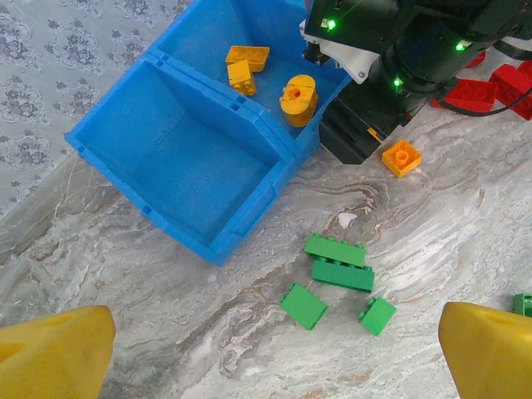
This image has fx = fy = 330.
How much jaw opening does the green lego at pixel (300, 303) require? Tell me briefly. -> Looks like 4.1 centimetres.
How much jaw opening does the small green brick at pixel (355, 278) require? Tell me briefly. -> Looks like 2.1 centimetres.
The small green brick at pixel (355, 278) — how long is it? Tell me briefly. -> Looks like 6.2 centimetres.
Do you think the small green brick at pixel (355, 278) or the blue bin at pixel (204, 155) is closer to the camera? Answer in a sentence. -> The small green brick is closer.
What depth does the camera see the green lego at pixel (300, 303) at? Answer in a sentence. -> I'd estimate 33.8 centimetres.
